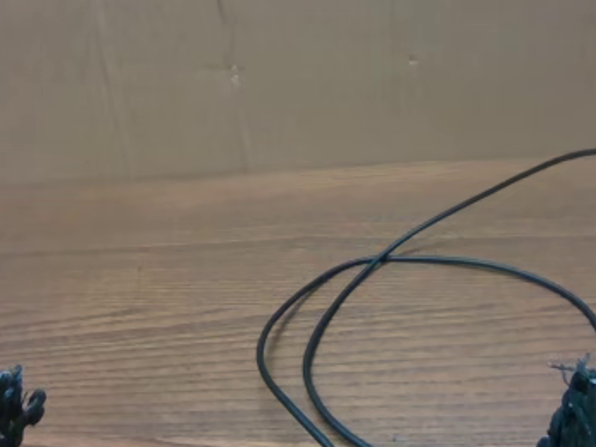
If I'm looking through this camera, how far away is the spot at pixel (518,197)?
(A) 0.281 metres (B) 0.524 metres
B
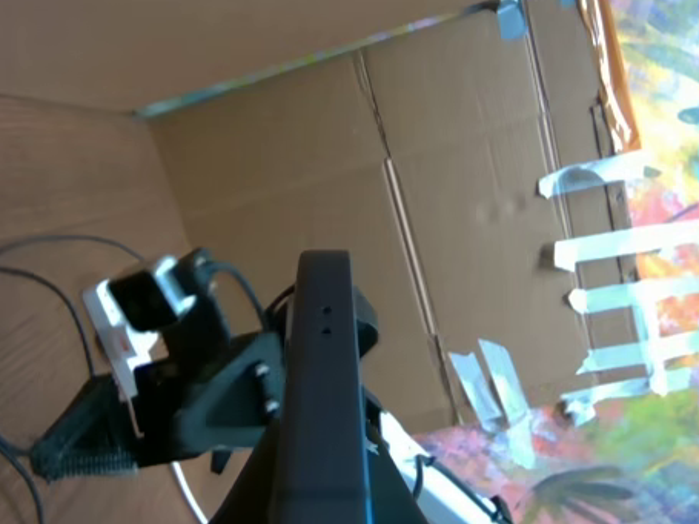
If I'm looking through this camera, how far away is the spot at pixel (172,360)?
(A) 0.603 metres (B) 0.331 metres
B
